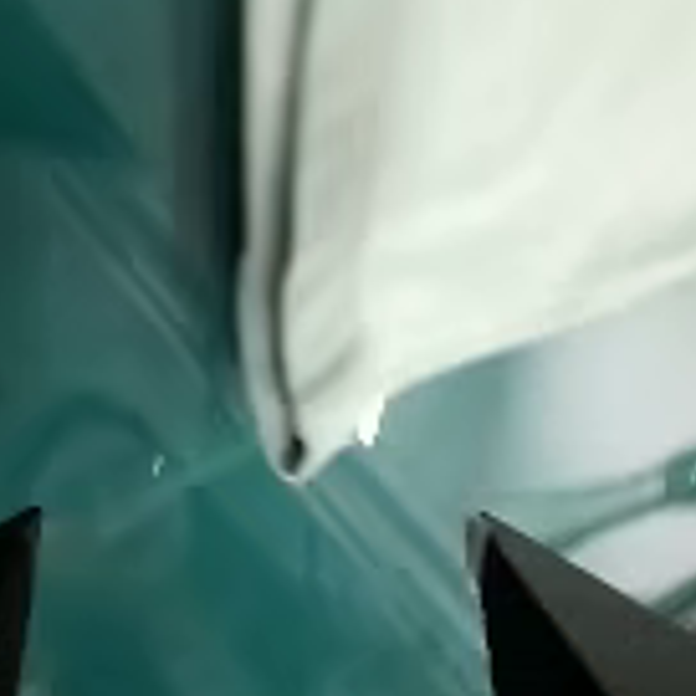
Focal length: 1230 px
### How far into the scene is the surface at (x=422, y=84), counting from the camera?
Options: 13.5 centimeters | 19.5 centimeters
19.5 centimeters

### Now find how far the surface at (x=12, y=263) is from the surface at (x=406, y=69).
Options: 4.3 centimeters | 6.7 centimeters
6.7 centimeters

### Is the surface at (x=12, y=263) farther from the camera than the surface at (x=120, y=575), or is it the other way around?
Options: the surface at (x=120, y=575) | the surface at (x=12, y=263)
the surface at (x=120, y=575)

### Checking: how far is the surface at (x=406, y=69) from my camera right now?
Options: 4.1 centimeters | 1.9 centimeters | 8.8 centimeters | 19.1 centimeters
19.1 centimeters

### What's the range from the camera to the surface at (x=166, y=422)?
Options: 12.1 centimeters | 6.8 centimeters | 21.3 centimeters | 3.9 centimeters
21.3 centimeters

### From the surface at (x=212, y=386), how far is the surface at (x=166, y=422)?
1.0 centimeters

